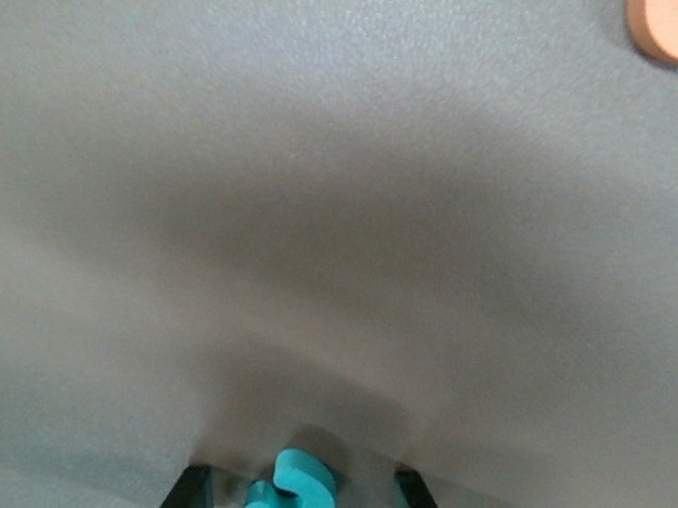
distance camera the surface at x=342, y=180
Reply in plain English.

The surface at x=342, y=180 appears at a camera distance of 0.121 m.

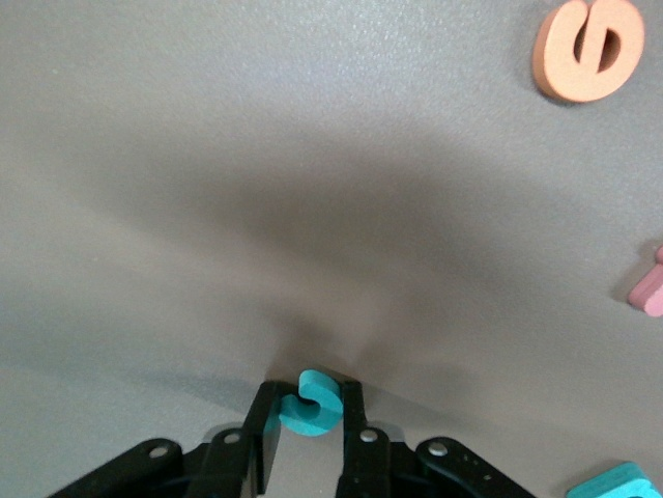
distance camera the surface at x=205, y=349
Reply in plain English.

The surface at x=205, y=349 appears at a camera distance of 0.149 m.

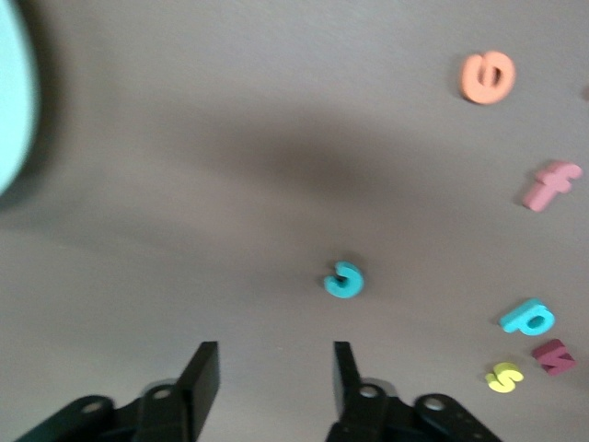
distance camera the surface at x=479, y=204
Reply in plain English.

The surface at x=479, y=204 appears at a camera distance of 0.221 m.

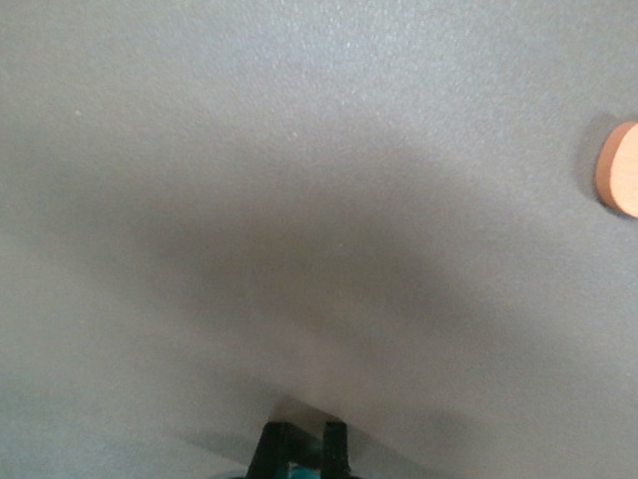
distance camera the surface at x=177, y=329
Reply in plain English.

The surface at x=177, y=329 appears at a camera distance of 0.143 m.

